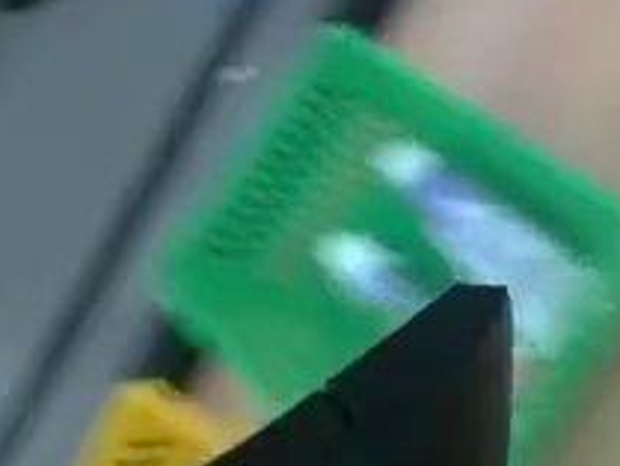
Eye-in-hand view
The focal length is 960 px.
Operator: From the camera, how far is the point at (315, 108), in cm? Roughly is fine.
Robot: 36 centimeters
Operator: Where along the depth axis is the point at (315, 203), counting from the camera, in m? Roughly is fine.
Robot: 0.38 meters
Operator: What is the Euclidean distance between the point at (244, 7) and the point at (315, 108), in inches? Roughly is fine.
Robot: 58 inches
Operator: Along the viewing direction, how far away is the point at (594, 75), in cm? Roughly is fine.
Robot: 34 centimeters
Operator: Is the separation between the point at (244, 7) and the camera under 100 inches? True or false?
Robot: true
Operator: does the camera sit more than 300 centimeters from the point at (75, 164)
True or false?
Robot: false
